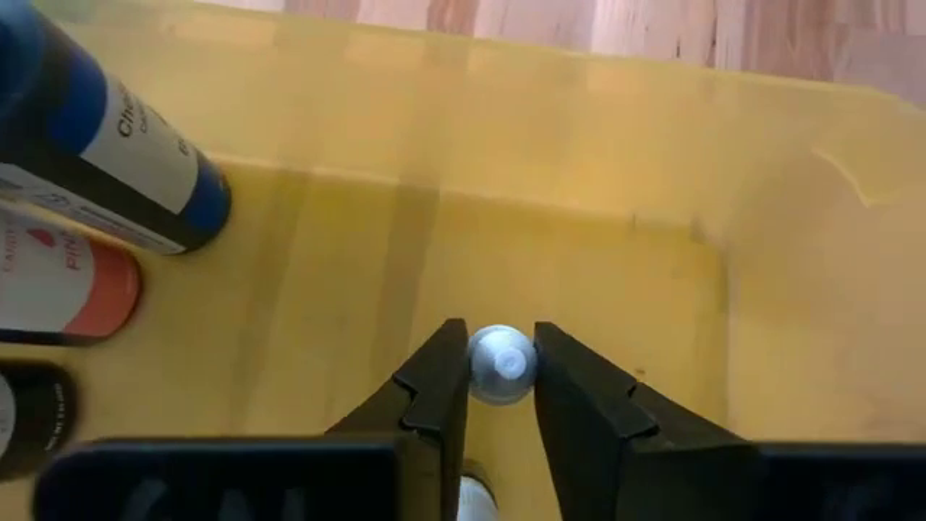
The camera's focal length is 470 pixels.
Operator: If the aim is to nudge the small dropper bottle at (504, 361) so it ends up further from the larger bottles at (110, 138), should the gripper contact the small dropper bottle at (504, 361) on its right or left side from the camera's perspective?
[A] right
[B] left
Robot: B
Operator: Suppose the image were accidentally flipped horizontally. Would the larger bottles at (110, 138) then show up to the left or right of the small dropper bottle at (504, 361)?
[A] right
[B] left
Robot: A
